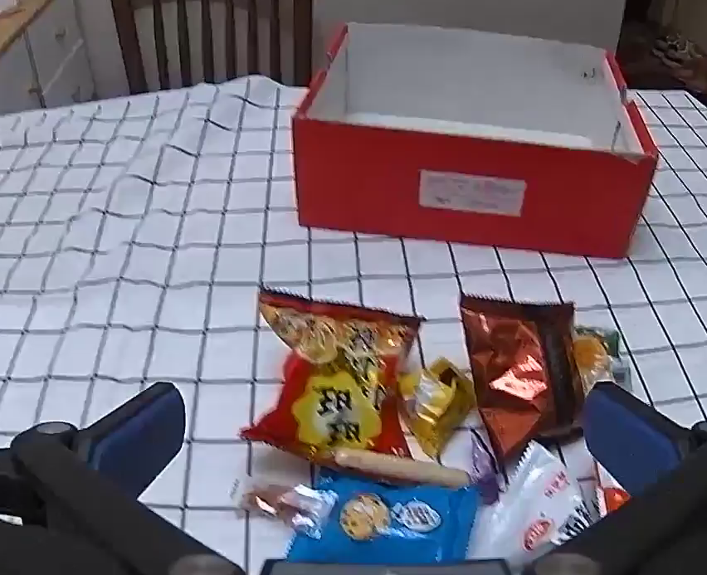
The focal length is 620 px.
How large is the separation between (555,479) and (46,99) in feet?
3.53

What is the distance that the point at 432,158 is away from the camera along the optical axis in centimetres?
45.1

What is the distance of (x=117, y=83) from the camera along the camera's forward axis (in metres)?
1.31

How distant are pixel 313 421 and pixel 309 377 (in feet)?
0.09

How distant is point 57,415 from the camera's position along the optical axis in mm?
383

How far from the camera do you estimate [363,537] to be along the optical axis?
0.31 meters

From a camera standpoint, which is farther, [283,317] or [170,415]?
[283,317]

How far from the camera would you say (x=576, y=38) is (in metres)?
1.37

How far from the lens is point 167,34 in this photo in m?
1.24

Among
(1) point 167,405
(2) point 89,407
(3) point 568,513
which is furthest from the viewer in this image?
(2) point 89,407

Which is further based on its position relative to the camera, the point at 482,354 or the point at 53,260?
the point at 53,260

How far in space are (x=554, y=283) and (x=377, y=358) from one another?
18.8 cm

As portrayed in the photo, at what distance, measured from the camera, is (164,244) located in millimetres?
512

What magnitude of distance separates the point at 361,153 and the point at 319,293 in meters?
0.11

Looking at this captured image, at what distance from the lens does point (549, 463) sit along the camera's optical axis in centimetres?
32.2

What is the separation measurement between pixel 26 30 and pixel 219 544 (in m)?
0.96

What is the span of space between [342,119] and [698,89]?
2447 millimetres

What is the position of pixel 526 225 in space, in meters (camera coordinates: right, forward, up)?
(0.138, 0.483, 0.049)

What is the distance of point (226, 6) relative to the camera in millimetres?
1204

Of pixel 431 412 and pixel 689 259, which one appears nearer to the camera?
pixel 431 412

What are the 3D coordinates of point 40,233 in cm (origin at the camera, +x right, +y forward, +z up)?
(-29.1, 52.3, 4.5)

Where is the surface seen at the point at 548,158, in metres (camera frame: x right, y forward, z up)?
(0.142, 0.431, 0.094)

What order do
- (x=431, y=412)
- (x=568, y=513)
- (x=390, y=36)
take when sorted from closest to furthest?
(x=568, y=513)
(x=431, y=412)
(x=390, y=36)
